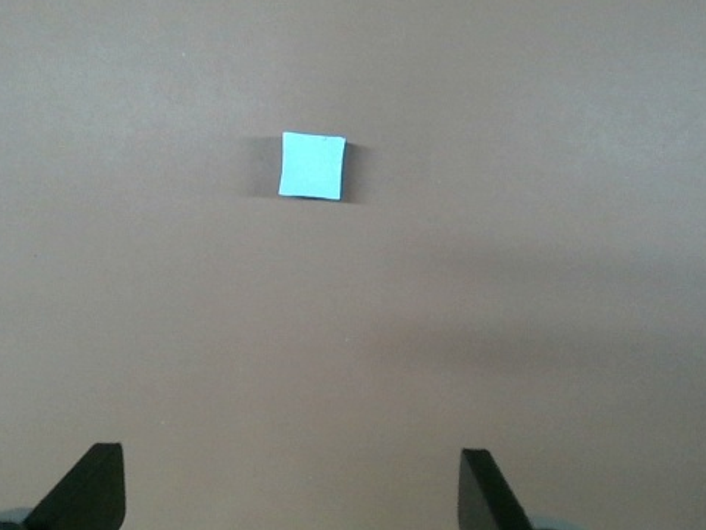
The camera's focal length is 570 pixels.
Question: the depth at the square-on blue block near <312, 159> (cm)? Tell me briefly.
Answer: Around 55.0 cm.

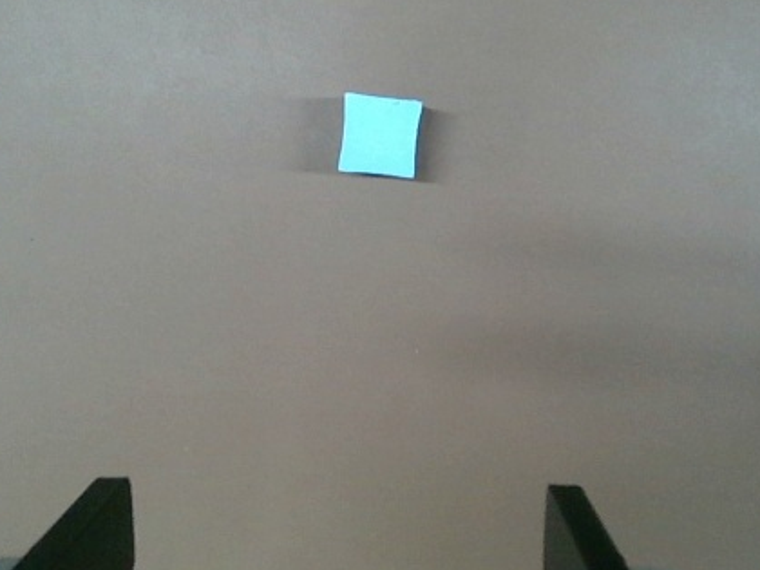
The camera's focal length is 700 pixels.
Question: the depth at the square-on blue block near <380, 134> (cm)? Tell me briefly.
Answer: Around 54.4 cm.

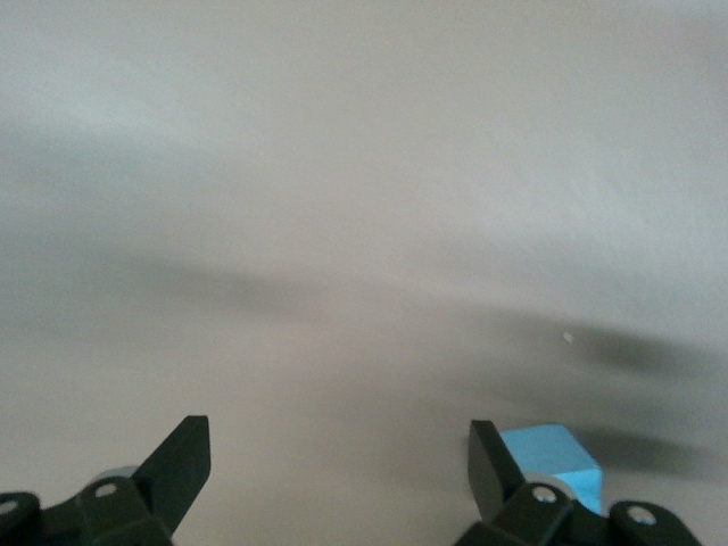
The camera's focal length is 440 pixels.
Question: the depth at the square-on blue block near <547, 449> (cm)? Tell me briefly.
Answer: Around 31.8 cm.

